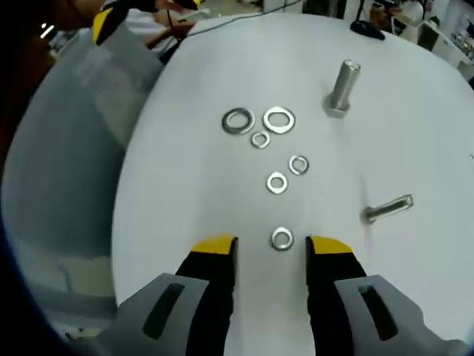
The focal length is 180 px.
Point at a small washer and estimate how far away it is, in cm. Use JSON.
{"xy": [276, 175], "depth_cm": 15.5}
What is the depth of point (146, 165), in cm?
16.3
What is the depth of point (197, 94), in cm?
20.7
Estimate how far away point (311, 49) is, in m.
0.256
